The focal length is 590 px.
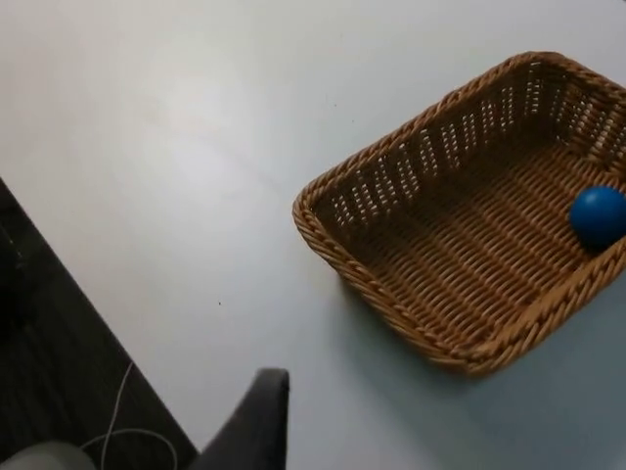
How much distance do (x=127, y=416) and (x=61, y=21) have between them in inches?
32.96

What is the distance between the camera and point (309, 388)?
42.7 cm

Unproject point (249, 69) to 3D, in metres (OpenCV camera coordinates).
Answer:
(-0.069, -0.204, 0.668)

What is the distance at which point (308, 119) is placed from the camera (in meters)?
0.609

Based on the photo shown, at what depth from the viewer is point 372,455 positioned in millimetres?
395

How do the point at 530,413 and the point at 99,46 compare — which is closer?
the point at 530,413

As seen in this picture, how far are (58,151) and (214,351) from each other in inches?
11.54

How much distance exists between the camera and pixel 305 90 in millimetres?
639

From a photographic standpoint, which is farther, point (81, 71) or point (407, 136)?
point (81, 71)

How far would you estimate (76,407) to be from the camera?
1307mm

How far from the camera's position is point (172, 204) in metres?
0.547

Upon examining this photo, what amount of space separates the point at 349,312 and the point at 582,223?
0.191 meters

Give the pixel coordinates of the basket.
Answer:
[391, 293]

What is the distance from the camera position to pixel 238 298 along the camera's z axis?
47.9 cm

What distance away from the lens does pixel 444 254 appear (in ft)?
1.586

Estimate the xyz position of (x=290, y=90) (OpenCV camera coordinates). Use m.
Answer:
(-0.023, -0.173, 0.640)

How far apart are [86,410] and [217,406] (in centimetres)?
100.1

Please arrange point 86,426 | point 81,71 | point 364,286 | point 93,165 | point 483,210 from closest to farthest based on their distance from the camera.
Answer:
point 364,286, point 483,210, point 93,165, point 81,71, point 86,426
